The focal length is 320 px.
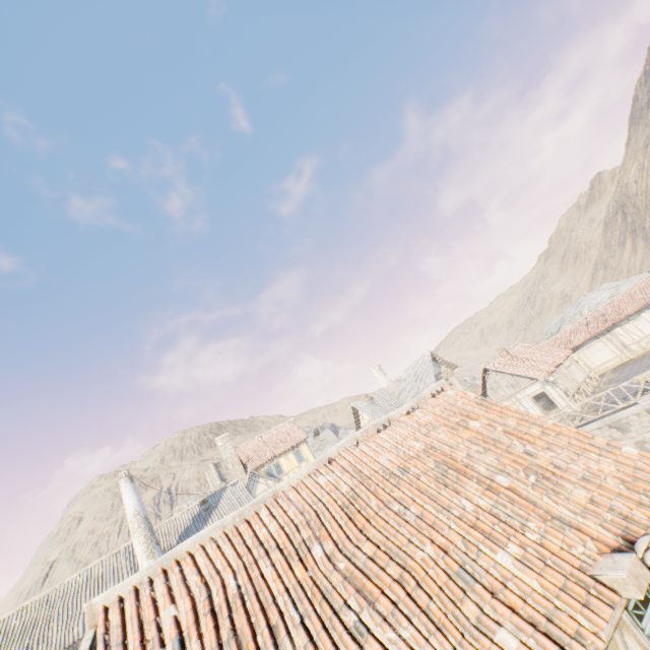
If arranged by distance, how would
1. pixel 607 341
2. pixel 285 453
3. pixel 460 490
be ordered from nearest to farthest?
pixel 460 490 → pixel 607 341 → pixel 285 453

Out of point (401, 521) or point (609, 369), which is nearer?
point (401, 521)

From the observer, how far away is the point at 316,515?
526cm

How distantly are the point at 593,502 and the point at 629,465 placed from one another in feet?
3.65

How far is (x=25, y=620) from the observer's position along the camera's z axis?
16.9 m

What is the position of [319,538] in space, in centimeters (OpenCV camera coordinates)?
(-8, 324, 492)

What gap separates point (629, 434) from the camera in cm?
1777

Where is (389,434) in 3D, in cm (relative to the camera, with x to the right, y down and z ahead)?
(137, 232, 689)

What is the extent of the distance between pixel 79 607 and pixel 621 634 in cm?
2374

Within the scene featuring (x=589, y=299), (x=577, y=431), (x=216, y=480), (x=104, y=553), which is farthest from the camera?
(x=104, y=553)

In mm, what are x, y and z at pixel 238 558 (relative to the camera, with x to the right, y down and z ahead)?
(-1280, 3435, 4789)

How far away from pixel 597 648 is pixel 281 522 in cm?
401

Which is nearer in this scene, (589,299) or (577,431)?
(577,431)

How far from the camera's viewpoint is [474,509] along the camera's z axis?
4.89 metres

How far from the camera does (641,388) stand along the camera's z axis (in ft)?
56.0

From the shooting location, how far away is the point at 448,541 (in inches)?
177

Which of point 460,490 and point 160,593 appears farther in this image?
point 460,490

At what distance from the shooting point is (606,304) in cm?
2939

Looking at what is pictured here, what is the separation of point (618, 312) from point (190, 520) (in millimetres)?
36342

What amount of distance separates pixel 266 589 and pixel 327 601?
85 centimetres

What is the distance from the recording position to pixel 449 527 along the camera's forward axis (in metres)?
4.69

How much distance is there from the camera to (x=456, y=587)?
155 inches

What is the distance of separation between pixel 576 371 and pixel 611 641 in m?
28.1
